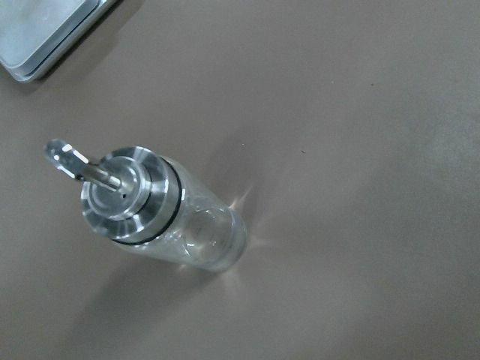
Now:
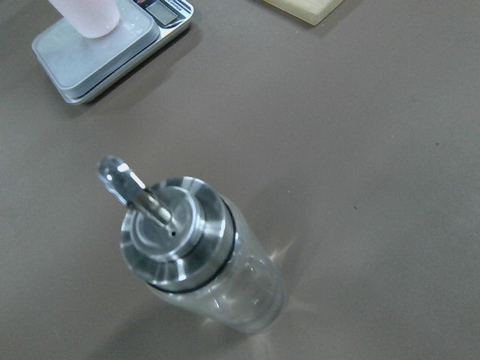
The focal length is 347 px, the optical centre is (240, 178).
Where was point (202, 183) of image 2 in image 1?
[146, 149]
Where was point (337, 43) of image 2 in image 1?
out of view
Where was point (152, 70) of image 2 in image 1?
[99, 38]
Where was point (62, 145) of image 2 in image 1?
[22, 124]
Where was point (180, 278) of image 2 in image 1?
[138, 230]
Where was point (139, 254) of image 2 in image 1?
[100, 217]
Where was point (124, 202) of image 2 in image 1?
[73, 176]
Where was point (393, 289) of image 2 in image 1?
[338, 218]
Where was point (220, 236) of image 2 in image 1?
[165, 192]
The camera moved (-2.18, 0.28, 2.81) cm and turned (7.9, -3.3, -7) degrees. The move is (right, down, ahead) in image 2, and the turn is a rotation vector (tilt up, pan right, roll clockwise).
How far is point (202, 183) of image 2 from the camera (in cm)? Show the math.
In image 1: (146, 149)
Lens distortion: small
Without the rotation = (146, 149) rotated by (-7.9, 3.3, 7) degrees = (169, 187)
Shift in x = 169 - 202 = -33 px
Pixels from centre = 169 - 240 = -71 px
Depth = (focal length * move right - pixels from centre * move ahead) / shift = (347 * (-2.18) - (-71) * 2.81) / (-33) = (-756.46 - (-199.51)) / (-33) = -556.95 / (-33) = 16.9 cm
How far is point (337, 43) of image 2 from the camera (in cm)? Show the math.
In image 1: out of view, so can't triangulate
Depth: about 39.5 cm
